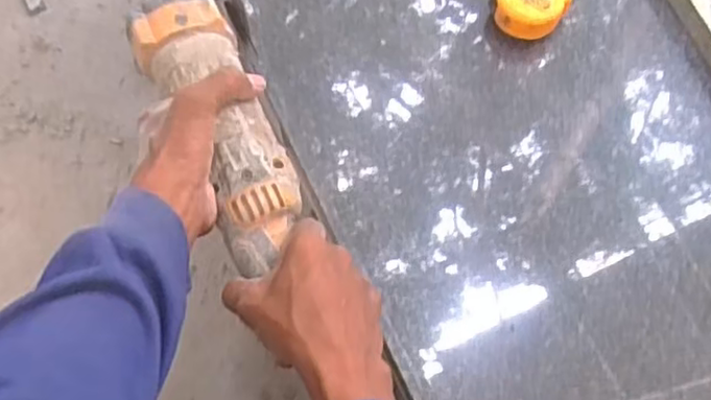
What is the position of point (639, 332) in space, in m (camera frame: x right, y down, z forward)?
(0.215, 0.100, 0.506)

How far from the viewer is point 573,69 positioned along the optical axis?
584mm

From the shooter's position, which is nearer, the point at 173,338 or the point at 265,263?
the point at 173,338

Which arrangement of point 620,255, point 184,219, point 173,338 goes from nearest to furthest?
point 173,338 → point 184,219 → point 620,255

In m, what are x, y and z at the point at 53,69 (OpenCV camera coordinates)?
(-0.316, -0.135, 0.785)

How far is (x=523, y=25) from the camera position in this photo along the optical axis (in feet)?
1.87

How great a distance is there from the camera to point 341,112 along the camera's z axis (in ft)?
1.90

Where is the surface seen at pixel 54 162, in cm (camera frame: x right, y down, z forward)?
(-30.3, -3.6, 74.8)

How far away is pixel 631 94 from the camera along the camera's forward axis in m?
0.57

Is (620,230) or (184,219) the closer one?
(184,219)

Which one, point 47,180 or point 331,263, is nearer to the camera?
point 331,263

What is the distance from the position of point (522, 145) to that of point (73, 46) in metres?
0.51

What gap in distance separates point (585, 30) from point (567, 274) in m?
0.21

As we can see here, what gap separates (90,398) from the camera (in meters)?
0.36

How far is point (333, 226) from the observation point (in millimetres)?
545

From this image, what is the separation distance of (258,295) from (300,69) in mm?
218

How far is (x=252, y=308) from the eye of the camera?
0.46 meters

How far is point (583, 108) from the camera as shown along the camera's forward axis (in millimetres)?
572

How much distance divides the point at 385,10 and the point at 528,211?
0.21m

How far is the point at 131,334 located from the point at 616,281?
347 mm

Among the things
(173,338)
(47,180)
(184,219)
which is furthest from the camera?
(47,180)

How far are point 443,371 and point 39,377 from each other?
26.9cm

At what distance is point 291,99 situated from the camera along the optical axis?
58.4 cm
